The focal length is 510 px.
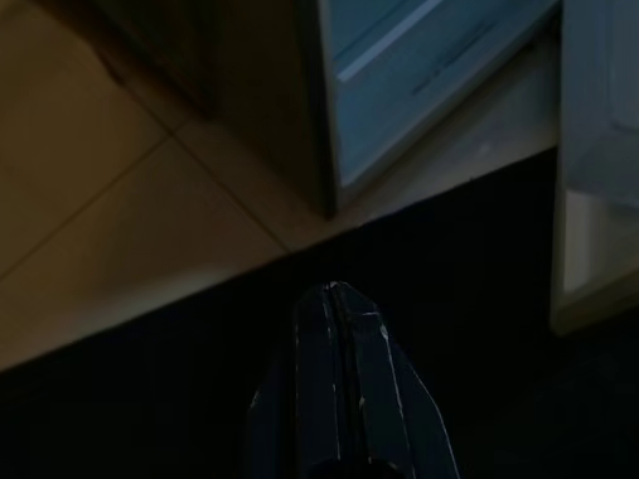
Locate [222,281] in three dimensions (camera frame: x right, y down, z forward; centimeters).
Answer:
(-14.2, 6.1, 72.3)

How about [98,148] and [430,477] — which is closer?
[430,477]

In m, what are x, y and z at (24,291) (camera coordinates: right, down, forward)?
(-0.463, 0.082, 0.759)

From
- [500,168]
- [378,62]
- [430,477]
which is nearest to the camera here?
[430,477]

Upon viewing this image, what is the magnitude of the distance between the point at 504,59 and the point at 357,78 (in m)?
0.373

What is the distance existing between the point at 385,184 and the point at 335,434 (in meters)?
0.664

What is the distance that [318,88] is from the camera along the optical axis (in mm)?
422

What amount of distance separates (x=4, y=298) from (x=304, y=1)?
0.695 m

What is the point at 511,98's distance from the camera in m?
0.747

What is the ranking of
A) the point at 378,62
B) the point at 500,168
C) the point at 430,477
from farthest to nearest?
the point at 500,168 > the point at 378,62 > the point at 430,477

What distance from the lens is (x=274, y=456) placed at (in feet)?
0.225

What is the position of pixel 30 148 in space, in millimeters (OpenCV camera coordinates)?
(-487, -154, 817)

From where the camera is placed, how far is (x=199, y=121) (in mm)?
808

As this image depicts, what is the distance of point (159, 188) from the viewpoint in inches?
30.76

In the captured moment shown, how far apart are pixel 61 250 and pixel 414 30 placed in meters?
0.612

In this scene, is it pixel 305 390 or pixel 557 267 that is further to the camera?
pixel 557 267

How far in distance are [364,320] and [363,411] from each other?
0.051 ft

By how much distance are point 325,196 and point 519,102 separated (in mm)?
334

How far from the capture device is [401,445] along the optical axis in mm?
66

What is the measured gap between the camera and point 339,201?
685mm

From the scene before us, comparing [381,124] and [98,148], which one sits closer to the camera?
[381,124]

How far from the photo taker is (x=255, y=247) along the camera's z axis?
72.8cm

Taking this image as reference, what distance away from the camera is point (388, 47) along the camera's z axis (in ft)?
1.574
